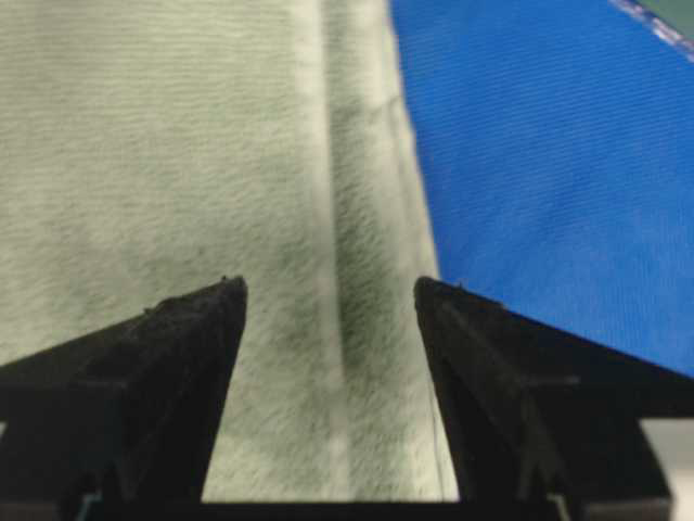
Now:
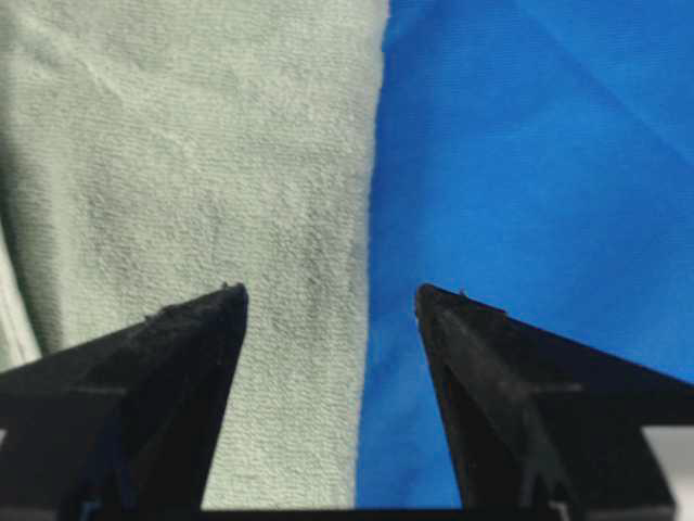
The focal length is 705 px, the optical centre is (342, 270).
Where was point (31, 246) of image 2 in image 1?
out of view
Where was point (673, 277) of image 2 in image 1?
hidden
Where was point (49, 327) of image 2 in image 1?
out of view
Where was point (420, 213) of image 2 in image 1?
out of view
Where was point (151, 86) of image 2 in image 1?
out of view
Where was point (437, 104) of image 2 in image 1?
out of view
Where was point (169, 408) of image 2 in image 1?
on the gripper
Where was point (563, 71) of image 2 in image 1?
out of view
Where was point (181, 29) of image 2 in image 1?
out of view
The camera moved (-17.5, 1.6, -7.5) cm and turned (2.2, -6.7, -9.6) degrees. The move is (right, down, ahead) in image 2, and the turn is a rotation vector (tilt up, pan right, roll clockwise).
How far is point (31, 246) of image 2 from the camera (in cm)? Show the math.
Match in image 1: out of view, so can't triangulate
Estimated depth ≈ 26.8 cm
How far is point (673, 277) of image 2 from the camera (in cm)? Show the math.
Match in image 1: hidden, so can't triangulate
Estimated depth ≈ 28.3 cm
